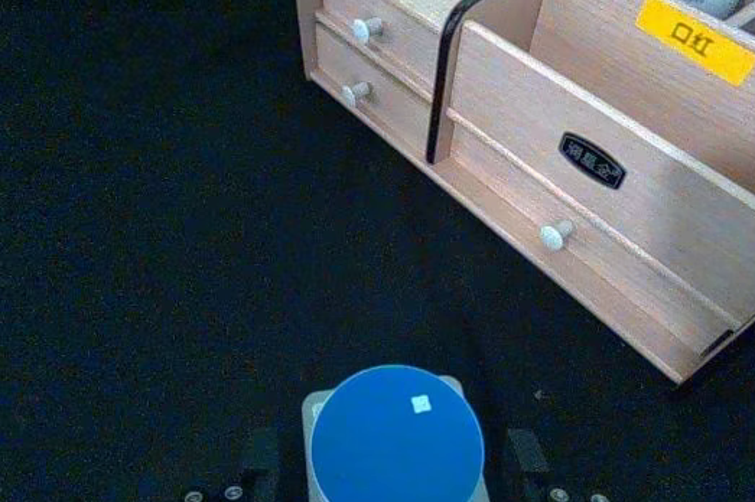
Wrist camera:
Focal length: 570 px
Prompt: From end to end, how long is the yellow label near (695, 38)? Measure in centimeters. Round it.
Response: 5

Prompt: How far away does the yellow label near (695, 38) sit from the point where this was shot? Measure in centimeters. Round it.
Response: 22

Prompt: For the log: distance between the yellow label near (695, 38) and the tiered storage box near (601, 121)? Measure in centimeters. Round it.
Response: 6

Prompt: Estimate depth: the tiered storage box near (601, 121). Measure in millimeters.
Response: 212

